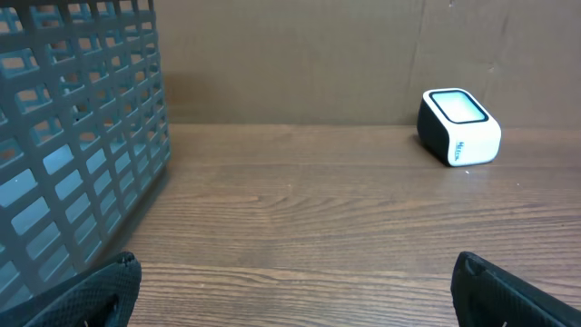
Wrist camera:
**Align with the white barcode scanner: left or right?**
right

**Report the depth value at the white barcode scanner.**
about 0.440 meters

